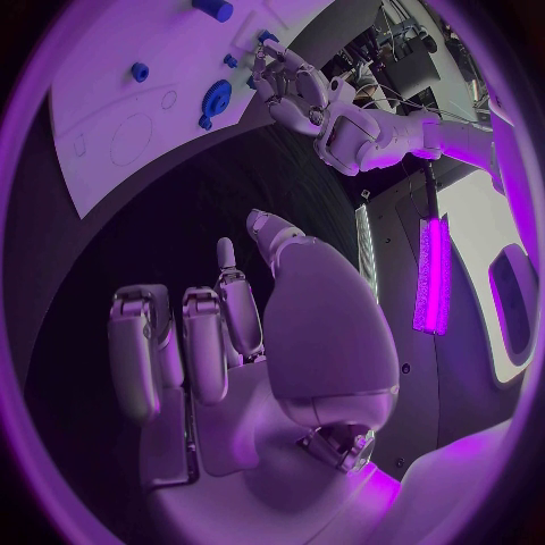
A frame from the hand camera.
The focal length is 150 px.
Pick the nearer of the spot at pixel x=239, y=128 and the spot at pixel x=179, y=164.
Answer:
That's the spot at pixel x=179, y=164.
distance from the spot at pixel x=198, y=118 to the spot at pixel x=239, y=128 (cm)?
Answer:
The distance is about 24.0 centimetres.
Estimate how far from the lens the spot at pixel x=158, y=151 is. Answer in cm.
Answer:
I'd say 17.4 centimetres.
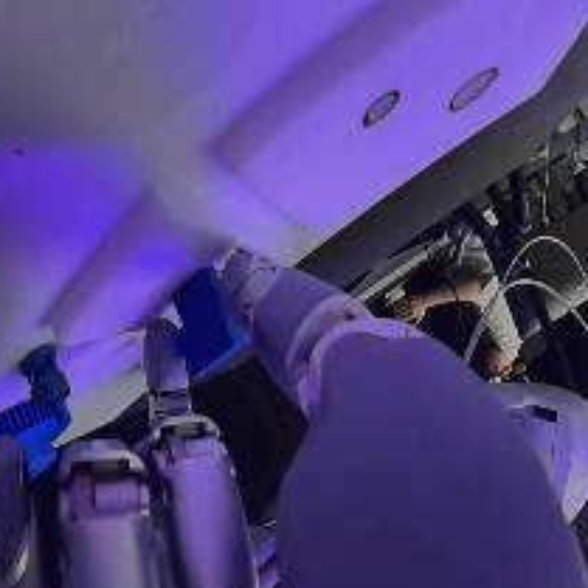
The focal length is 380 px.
Pick the nearer of the spot at pixel x=167, y=313 and the spot at pixel x=440, y=68.
Answer:
That's the spot at pixel x=440, y=68.
distance from the spot at pixel x=299, y=136 to the spot at pixel x=344, y=97 (cm)?
Answer:
The distance is about 1.4 centimetres.
Estimate how far from the lens the spot at pixel x=429, y=88 is. Answer in cm.
Answer:
I'd say 11.2 centimetres.
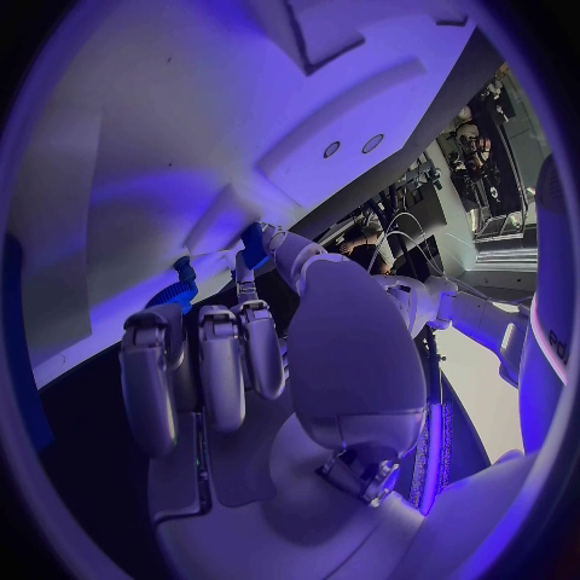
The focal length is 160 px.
Pick the nearer of the spot at pixel x=309, y=115 and the spot at pixel x=222, y=215.
Answer:
That's the spot at pixel x=309, y=115.
distance from the spot at pixel x=243, y=183 to the spot at pixel x=378, y=127 (cm)?
Answer:
The distance is about 10.1 centimetres.
Estimate how far from the lens the spot at pixel x=280, y=207 is. Answer in cm.
Answer:
I'd say 13.6 centimetres.
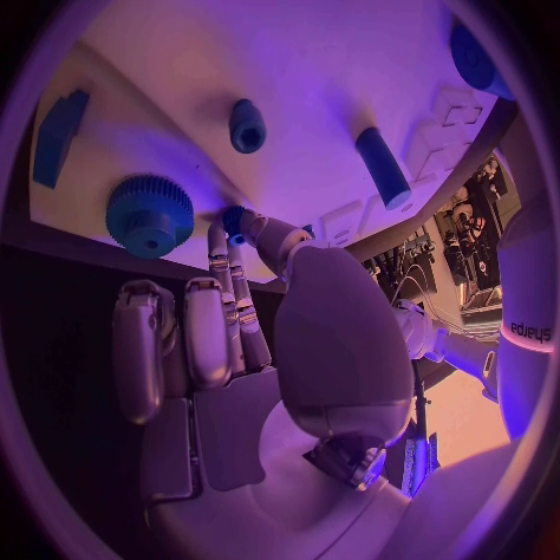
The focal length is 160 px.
Pick the nearer of the spot at pixel x=292, y=212 and the spot at pixel x=199, y=210.
Answer:
That's the spot at pixel x=199, y=210.
distance from the spot at pixel x=347, y=212 to the spot at pixel x=338, y=214 (cm)?
Answer:
The distance is about 1.1 centimetres.
Estimate how far from the lens the spot at pixel x=347, y=212 is. Answer in cm.
Answer:
I'd say 16.7 centimetres.
